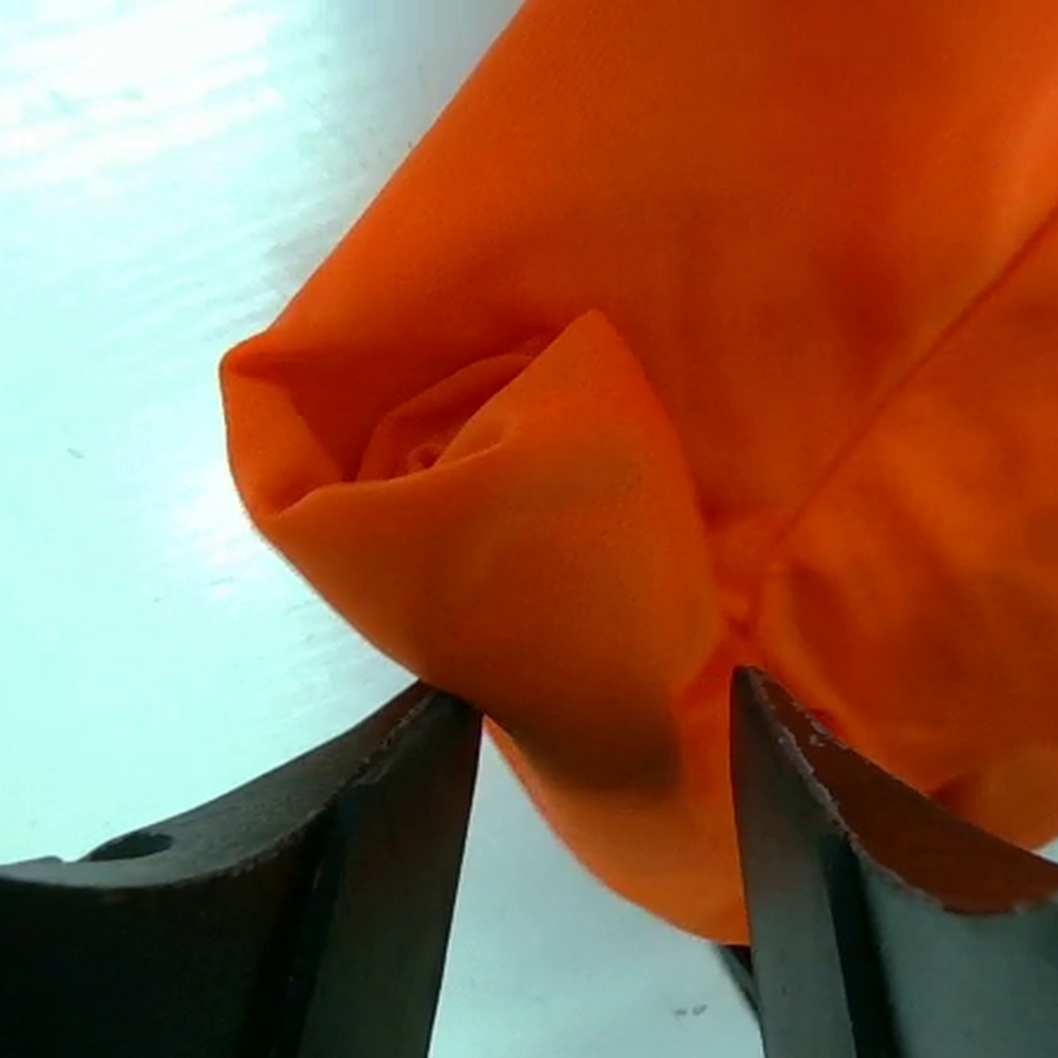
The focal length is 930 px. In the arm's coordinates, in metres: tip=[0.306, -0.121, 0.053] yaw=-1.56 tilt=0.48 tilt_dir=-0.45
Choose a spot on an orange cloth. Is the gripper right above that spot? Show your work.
Orange cloth: at (919, 360)
Where the gripper would land: (604, 682)
Error right in the picture ~ 0.068 m
Error up in the picture ~ 0.040 m
Picture right, in the arm's axes = (cos(yaw), sin(yaw)) = (cos(-1.56), sin(-1.56)) = (0.011, -1.000)
Picture up, in the arm's axes = (-sin(yaw), cos(yaw)) = (1.000, 0.011)
Move = error right * picture right + error up * picture up = 0.068 * (0.011, -1.000) + 0.040 * (1.000, 0.011) = (0.041, -0.068) m
New position = tip + move = (0.306, -0.121) + (0.041, -0.068) = (0.347, -0.189) m
Distance to move = sqrt(0.041**2 + (-0.068)**2) = 0.079 m
Lined up (within 0.02 m)? 0.079 >= 0.02, so no
